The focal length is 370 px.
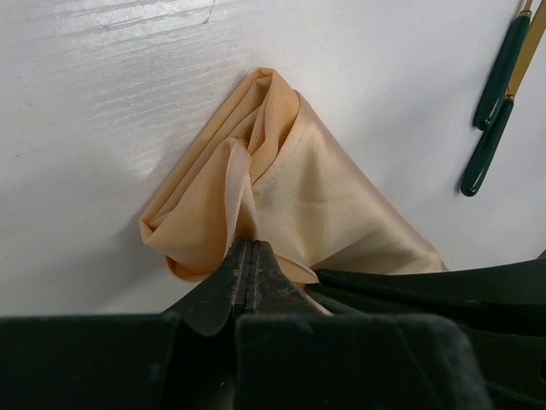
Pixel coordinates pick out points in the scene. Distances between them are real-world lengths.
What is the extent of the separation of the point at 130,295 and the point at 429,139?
0.206 m

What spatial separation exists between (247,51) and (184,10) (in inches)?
1.16

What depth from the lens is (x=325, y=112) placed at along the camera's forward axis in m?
0.186

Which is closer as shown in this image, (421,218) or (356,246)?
(356,246)

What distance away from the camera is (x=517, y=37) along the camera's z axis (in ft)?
0.874

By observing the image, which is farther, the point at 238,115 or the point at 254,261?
the point at 238,115

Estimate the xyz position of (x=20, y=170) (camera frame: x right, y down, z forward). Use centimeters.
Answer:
(-7.9, -1.1, 11.4)

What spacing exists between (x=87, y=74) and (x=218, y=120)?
50 mm

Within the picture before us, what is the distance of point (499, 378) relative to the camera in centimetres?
11.8

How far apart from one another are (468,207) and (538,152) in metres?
0.132

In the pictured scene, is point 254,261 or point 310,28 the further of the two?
point 310,28

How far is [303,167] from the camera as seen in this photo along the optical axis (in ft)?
0.551

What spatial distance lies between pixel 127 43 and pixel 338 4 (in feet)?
0.329

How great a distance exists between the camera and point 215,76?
0.476ft

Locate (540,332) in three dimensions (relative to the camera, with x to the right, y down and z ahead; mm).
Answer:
(93, 44, 129)

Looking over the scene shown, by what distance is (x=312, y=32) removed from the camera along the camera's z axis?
16.7cm

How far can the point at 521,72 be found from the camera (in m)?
0.289

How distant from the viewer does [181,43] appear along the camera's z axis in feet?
0.438

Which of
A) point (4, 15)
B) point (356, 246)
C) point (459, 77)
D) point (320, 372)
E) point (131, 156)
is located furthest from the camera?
point (459, 77)

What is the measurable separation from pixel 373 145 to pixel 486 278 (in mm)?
98

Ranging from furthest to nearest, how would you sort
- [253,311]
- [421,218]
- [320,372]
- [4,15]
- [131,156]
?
[421,218]
[131,156]
[4,15]
[253,311]
[320,372]

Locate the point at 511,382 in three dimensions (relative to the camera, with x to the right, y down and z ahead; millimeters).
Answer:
(73, 55, 115)

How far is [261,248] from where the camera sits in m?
0.129
